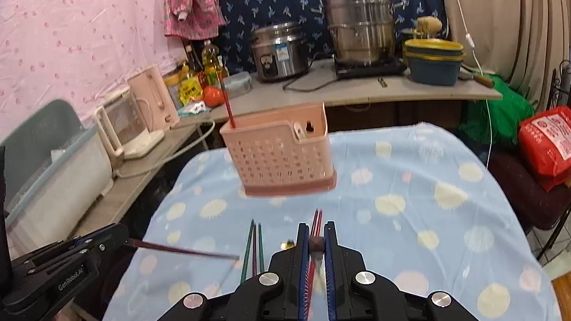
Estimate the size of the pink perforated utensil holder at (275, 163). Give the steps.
Real size ≈ 16.1 cm
Edges: (270, 110), (285, 195)
Size in pixels = √((285 - 270)² + (195 - 110)²) = 86 px
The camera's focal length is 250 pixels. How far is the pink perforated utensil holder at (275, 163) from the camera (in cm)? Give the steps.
Depth = focal length · real size / size in pixels = 250 · 16.1 / 86 = 46.8 cm
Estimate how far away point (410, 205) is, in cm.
37.7
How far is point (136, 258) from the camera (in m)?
0.373
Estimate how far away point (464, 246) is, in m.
0.292
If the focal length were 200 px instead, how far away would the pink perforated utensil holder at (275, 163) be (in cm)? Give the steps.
Depth = focal length · real size / size in pixels = 200 · 16.1 / 86 = 37.4 cm
